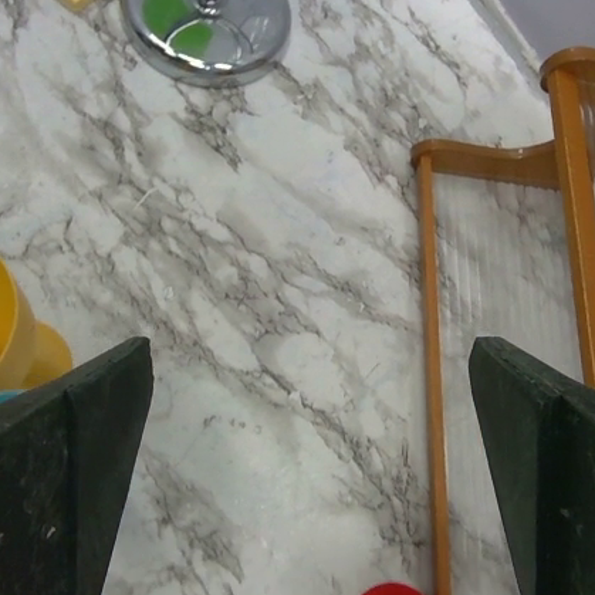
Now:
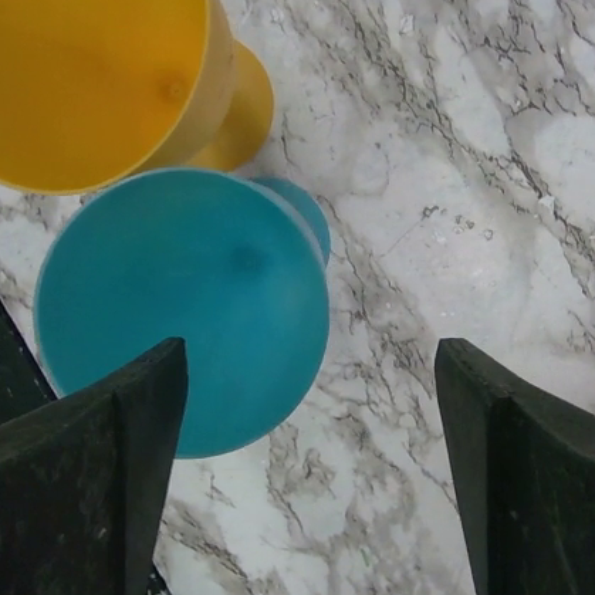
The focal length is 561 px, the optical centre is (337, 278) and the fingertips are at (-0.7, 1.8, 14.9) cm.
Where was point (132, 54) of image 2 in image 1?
out of view
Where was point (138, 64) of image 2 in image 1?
out of view
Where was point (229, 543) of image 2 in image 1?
out of view
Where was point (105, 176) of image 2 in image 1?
out of view
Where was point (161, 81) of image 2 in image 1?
out of view
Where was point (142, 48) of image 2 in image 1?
out of view
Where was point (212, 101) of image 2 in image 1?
[21, 355]
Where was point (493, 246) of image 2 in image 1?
[263, 437]
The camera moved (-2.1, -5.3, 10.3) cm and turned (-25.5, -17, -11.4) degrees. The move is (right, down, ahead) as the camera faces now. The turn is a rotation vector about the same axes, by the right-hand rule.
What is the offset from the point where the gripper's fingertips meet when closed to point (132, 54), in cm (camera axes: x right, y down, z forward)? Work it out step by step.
In image 1: out of view, so can't triangulate
Depth: about 22.2 cm
Right of the camera = (x - centre x) * depth / focal length = (132 - 337) * 22.2 / 561 = -8.1 cm
Down from the camera = (y - centre y) * depth / focal length = (54 - 278) * 22.2 / 561 = -8.9 cm
Offset = (right, down, depth) - fingertips = (-8.1, -8.9, 22.2) - (-0.7, 1.8, 14.9) = (-7.4, -10.7, 7.3) cm
Is that point where the fingertips would close? no
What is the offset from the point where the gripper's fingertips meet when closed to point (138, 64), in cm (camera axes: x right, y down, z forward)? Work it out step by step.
In image 1: out of view, so can't triangulate
Depth: about 22.9 cm
Right of the camera = (x - centre x) * depth / focal length = (138 - 337) * 22.9 / 561 = -8.1 cm
Down from the camera = (y - centre y) * depth / focal length = (64 - 278) * 22.9 / 561 = -8.7 cm
Offset = (right, down, depth) - fingertips = (-8.1, -8.7, 22.9) - (-0.7, 1.8, 14.9) = (-7.4, -10.5, 8.0) cm
Is that point where the fingertips would close? no
